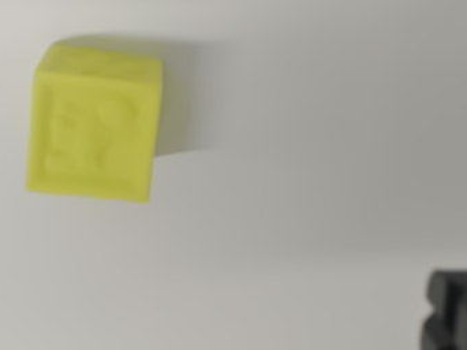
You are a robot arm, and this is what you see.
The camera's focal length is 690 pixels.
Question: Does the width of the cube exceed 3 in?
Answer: no

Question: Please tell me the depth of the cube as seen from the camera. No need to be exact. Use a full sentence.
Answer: The cube has a depth from the camera of 11 in.

